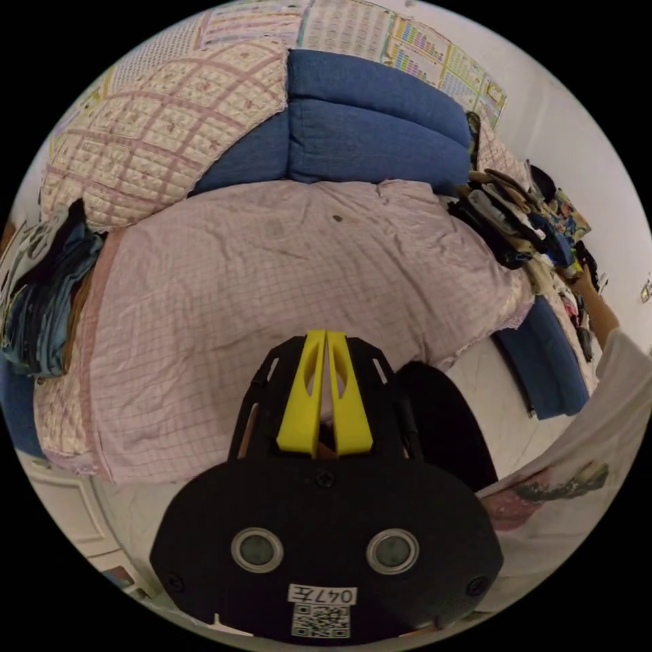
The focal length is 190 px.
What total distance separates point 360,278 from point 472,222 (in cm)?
147.0

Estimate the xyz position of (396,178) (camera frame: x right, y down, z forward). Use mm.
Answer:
(566, -1329, 1259)

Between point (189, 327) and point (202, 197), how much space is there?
0.938 meters

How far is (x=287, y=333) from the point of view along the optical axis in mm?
577

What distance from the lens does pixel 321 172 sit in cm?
109.3

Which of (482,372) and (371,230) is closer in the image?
(371,230)

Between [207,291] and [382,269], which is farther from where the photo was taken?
[382,269]

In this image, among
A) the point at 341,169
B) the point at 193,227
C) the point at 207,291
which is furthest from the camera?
the point at 341,169

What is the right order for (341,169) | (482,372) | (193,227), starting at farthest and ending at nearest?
(482,372)
(341,169)
(193,227)

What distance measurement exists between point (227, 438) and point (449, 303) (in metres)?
0.974

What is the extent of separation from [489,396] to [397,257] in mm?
2073

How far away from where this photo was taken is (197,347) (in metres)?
0.512

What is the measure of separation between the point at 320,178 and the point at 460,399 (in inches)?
61.86

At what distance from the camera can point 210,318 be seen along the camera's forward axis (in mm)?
561

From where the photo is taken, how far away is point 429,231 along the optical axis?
1.053m

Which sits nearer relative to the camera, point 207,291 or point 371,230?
point 207,291

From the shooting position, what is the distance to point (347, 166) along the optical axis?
1.090 m

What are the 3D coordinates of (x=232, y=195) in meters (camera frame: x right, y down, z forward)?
(-0.591, -0.840, 0.893)

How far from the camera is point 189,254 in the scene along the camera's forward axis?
2.184 ft

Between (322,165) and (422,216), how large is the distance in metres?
0.813

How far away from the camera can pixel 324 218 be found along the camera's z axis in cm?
90.8

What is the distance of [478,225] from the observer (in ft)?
3.951

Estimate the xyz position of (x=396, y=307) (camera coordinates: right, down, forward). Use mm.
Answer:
(255, -103, 702)
